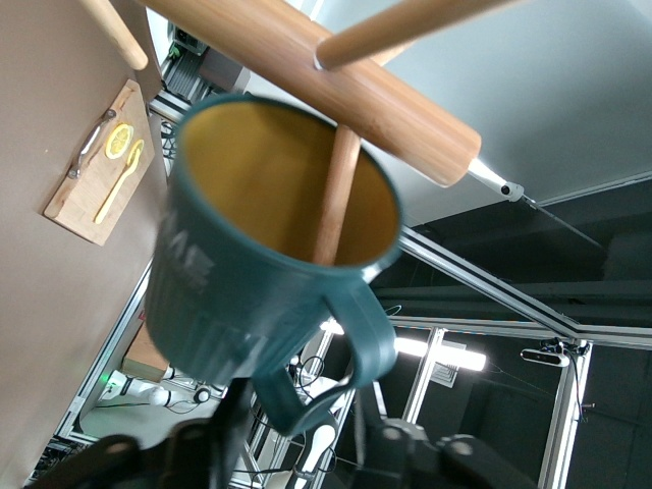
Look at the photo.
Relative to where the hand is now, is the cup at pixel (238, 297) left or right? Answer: Left.
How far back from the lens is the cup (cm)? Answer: About 12.1 centimeters.
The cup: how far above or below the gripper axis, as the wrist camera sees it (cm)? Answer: Up by 5.1 centimeters.
